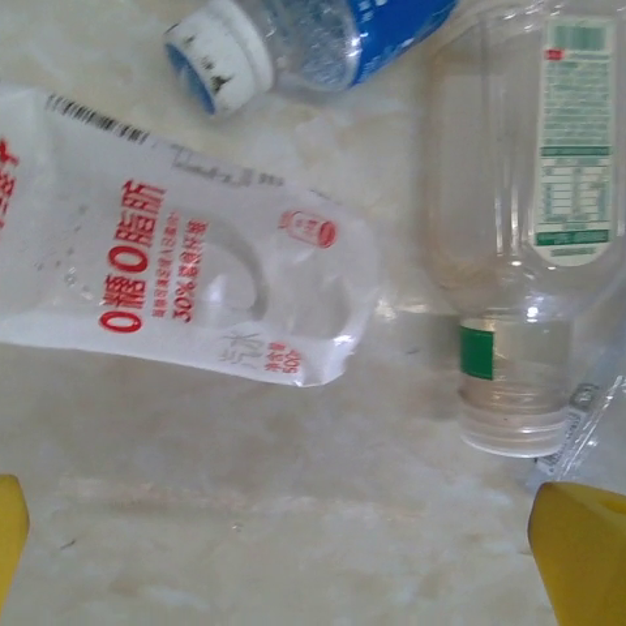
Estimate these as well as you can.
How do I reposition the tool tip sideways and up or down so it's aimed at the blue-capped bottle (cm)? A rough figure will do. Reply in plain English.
1 cm to the left and 8 cm up should do it.

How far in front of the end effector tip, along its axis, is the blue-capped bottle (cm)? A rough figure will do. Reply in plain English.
That'd be 10 cm.

